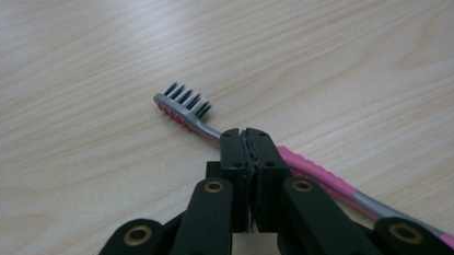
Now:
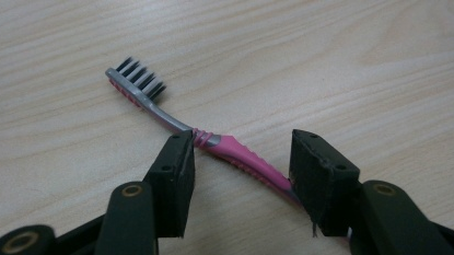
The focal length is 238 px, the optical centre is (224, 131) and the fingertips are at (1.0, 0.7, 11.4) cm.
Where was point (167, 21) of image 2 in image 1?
[205, 50]
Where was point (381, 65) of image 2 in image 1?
[422, 67]
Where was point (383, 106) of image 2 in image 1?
[435, 106]
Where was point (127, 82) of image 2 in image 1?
[175, 104]
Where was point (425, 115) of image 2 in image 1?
out of view
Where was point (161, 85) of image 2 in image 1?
[206, 105]
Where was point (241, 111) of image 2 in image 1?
[286, 123]
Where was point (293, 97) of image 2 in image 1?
[338, 106]
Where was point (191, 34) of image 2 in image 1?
[229, 58]
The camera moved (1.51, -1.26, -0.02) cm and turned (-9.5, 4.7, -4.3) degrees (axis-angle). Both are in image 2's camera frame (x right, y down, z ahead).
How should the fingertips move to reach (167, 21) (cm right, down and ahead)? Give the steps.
In image 1: (205, 50)
Lens distortion: small
Without the rotation = (205, 50) rotated by (9.5, -4.7, 4.3) degrees = (191, 0)
Parallax in x = 191 - 167 = 24 px
Pixels from centre = 191 - 224 = -33 px
Depth = (focal length * move right - pixels from centre * move ahead) / parallax = (238 * 1.51 - (-33) * (-0.02)) / 24 = (359.38 - 0.66) / 24 = 358.72 / 24 = 14.9 cm
Right of the camera = (x - centre x) * depth / focal length = (167 - 224) * 14.9 / 238 = -3.6 cm
Down from the camera = (y - centre y) * depth / focal length = (21 - 131) * 14.9 / 238 = -6.9 cm
Offset = (right, down, depth) - fingertips = (-3.6, -6.9, 14.9) - (1.0, 0.7, 11.4) = (-4.6, -7.6, 3.5) cm
If I closed now, would that point be between the fingertips? no
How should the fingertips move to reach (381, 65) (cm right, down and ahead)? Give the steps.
In image 1: (422, 67)
Lens distortion: small
Without the rotation = (422, 67) rotated by (9.5, -4.7, 4.3) degrees = (406, 43)
Parallax in x = 406 - 381 = 25 px
Pixels from centre = 406 - 224 = 182 px
Depth = (focal length * move right - pixels from centre * move ahead) / parallax = (238 * 1.51 - 182 * (-0.02)) / 25 = (359.38 - (-3.64)) / 25 = 363.02 / 25 = 14.5 cm
Right of the camera: about 9.7 cm
Down from the camera: about -4.1 cm
Offset = (right, down, depth) - fingertips = (9.7, -4.1, 14.5) - (1.0, 0.7, 11.4) = (8.7, -4.8, 3.1) cm
If I closed now, would that point be between the fingertips? no
